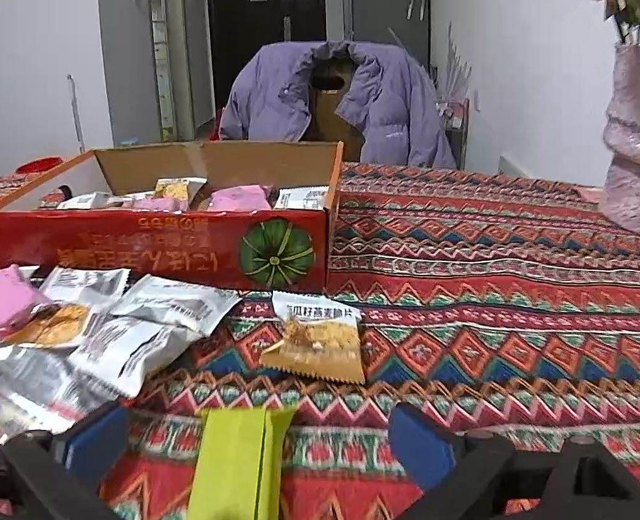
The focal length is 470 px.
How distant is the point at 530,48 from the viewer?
116.0cm

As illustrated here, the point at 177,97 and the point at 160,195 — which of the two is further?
the point at 177,97

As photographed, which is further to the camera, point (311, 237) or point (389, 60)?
point (389, 60)

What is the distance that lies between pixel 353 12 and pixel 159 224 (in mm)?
2830

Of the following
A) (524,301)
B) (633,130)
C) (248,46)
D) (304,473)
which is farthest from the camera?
(248,46)

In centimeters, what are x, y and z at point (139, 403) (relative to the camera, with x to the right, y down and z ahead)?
(-10.5, 8.4, 25.2)

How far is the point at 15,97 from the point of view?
252.1 centimetres

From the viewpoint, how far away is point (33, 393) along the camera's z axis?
0.22 metres

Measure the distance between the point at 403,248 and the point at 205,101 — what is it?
178.02 inches

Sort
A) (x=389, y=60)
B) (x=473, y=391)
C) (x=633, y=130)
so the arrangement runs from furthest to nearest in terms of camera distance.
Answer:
(x=389, y=60), (x=633, y=130), (x=473, y=391)

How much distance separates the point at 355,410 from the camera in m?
0.25

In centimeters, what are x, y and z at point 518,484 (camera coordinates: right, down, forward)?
(3.9, 4.1, 7.6)

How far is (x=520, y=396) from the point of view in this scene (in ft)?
0.86

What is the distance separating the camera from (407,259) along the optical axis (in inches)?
16.58

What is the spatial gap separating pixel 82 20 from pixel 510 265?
9.425 ft

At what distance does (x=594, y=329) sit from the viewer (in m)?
0.33

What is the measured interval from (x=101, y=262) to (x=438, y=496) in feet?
1.20

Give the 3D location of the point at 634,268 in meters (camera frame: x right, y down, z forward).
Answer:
(0.338, 0.001, 0.421)

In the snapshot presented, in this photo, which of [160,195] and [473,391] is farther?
[160,195]

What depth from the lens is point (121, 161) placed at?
22.00 inches

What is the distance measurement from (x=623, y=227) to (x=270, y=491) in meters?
0.56

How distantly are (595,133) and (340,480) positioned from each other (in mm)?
930

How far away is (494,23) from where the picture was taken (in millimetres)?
1457
